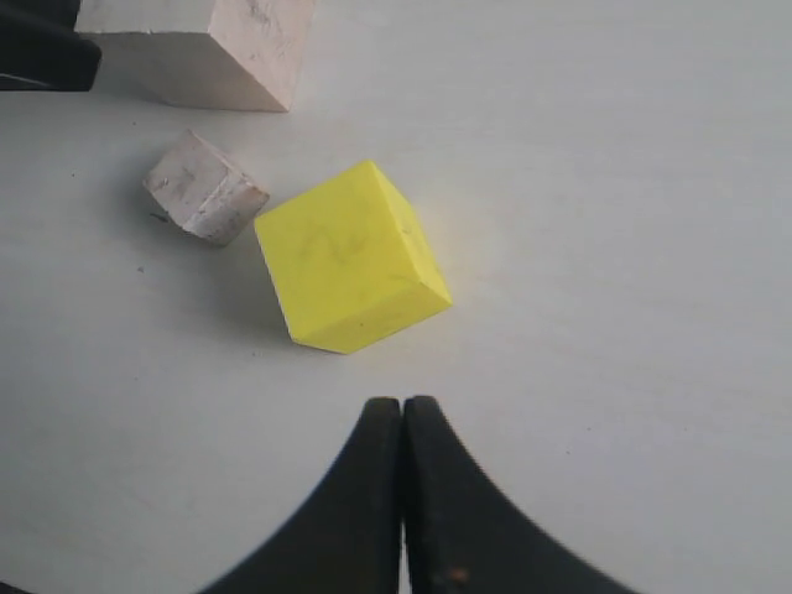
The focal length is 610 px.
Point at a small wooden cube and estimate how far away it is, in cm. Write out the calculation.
Location: (204, 192)
Edges: (163, 156), (242, 227)
Size in pixels = sqrt((242 - 163)^2 + (227 - 156)^2) = 106 px
Real size: about 5.4 cm
Distance = focal length * real size / size in pixels = 610 * 5.4 / 106 = 31.1 cm
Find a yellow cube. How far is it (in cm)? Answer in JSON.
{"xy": [348, 254], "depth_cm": 24.9}
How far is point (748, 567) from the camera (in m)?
0.24
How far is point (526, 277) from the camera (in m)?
0.29
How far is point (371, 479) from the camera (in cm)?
8.6
